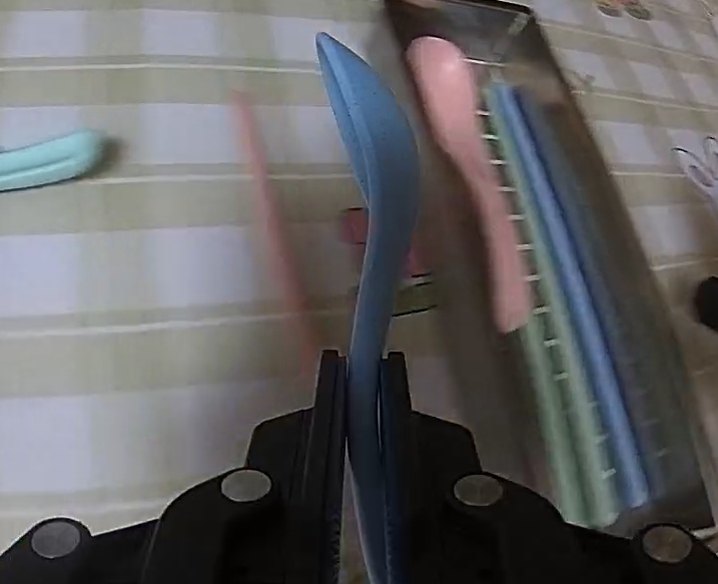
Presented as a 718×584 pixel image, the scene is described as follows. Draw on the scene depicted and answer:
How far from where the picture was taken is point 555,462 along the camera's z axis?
0.238 metres

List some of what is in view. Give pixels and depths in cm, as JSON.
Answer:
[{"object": "steel tray", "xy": [625, 245], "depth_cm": 25.5}, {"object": "pink chopstick", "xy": [274, 215], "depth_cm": 24.5}, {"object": "pink spoon", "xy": [465, 165], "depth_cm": 26.1}, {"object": "blue spoon", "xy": [380, 185], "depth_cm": 12.6}]

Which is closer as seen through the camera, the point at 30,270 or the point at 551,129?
the point at 30,270

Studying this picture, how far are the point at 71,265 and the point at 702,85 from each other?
471 millimetres

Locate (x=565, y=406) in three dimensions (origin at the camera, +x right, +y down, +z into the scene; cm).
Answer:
(8.8, 5.1, 25.3)

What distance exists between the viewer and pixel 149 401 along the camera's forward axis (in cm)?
20.0

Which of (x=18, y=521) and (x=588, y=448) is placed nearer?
(x=18, y=521)

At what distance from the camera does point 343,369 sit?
121 millimetres

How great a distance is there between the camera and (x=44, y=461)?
0.585ft

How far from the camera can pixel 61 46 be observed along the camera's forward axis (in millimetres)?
243

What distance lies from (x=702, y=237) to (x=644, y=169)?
57mm

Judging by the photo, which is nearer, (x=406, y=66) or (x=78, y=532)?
(x=78, y=532)

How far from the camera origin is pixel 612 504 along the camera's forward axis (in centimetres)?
23.9

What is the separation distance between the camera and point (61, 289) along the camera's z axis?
8.00 inches

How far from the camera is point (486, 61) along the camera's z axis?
1.080 ft

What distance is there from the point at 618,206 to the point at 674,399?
8.9 centimetres

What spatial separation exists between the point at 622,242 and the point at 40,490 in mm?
250

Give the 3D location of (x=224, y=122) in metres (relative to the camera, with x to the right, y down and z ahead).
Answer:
(-0.058, -0.072, 0.256)
